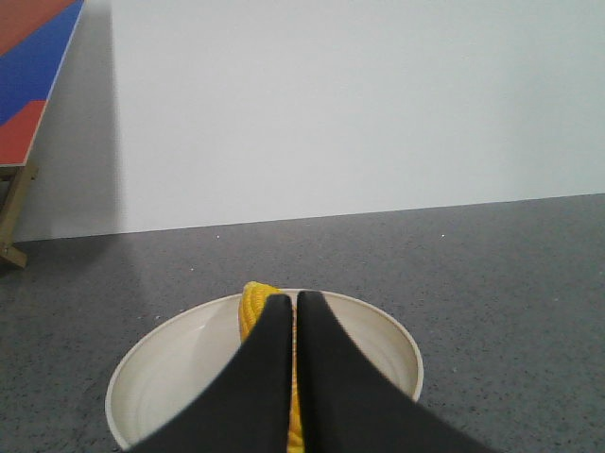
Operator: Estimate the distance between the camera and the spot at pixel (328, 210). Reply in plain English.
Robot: 68.1 cm or so.
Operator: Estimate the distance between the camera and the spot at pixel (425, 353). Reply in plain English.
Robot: 34.9 cm or so.
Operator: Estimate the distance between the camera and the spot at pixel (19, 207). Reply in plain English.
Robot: 58.9 cm or so.
